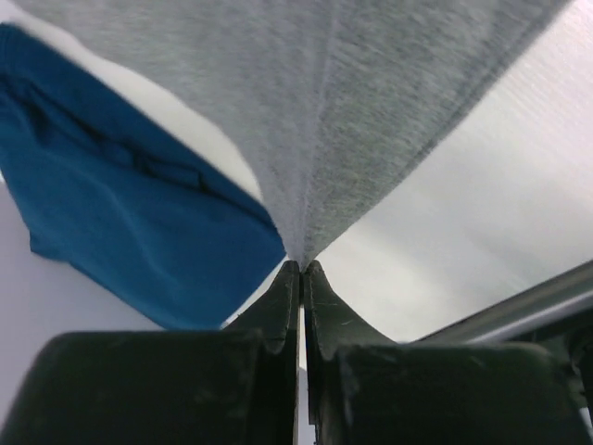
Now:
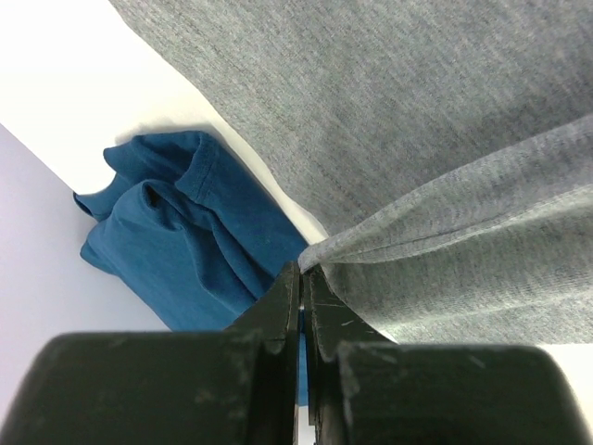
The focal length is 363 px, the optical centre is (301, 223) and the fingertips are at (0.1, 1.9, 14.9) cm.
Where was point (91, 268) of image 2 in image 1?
[39, 258]
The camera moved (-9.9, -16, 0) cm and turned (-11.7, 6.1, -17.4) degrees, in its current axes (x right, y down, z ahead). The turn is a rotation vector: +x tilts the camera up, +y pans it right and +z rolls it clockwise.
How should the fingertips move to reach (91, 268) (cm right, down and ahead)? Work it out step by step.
Match in image 1: (39, 258)
Lens distortion: small
With the camera's turn undone = (39, 258) rotated by (11.7, -6.1, 17.4) degrees = (-19, 88)
Disparity in y = 88 - 268 = -180 px
Pixels from centre = 88 - 223 = -135 px
Depth = (focal length * move down - pixels from centre * move ahead) / disparity = (363 * (-16) - (-135) * 0) / (-180) = (-5808 - 0) / (-180) = -5808 / (-180) = 32.3 cm
Right of the camera: about -18.9 cm
Down from the camera: about 4.1 cm
From the fingertips = (right, down, depth) - fingertips = (-18.9, 4.1, 32.3) - (0.1, 1.9, 14.9) = (-19.0, 2.2, 17.4) cm
Between the fingers? no
